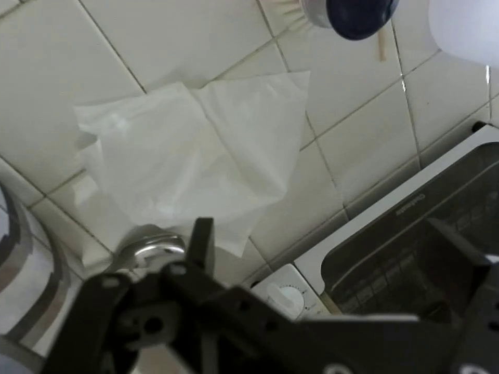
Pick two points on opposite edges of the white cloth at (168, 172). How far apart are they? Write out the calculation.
Physical size ≈ 18.1 cm
Edges: (93, 179), (297, 161)
Size in pixels = sqrt((297 - 93)^2 + (179 - 161)^2) = 205 px
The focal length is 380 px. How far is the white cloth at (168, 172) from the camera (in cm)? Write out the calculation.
Distance = focal length * physical size / size in pixels = 380 * 18.1 / 205 = 33.6 cm
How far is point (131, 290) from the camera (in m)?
0.11
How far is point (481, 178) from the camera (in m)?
0.41
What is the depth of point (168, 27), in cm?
27.6
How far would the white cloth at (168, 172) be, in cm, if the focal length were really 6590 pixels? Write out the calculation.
Distance = focal length * physical size / size in pixels = 6590 * 18.1 / 205 = 581.8 cm
